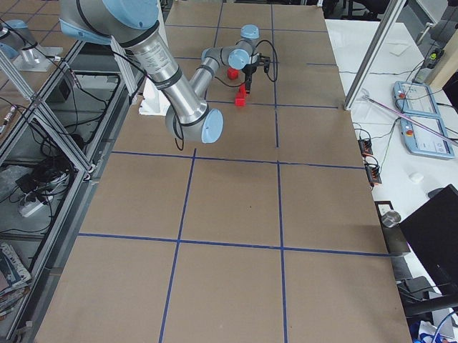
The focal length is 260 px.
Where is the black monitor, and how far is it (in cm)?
(430, 231), 86.1 cm
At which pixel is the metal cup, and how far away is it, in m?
(389, 219), 1.082 m
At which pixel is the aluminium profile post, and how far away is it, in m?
(392, 11), 1.020 m
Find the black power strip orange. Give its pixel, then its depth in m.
(365, 145), 1.385 m
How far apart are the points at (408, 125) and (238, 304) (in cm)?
133.6
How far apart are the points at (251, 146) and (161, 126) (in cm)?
47.7
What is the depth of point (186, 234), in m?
1.037
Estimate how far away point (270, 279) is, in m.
0.944
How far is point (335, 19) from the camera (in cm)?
220.3
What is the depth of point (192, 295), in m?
0.914
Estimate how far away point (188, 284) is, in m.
0.934
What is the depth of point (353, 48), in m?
1.975
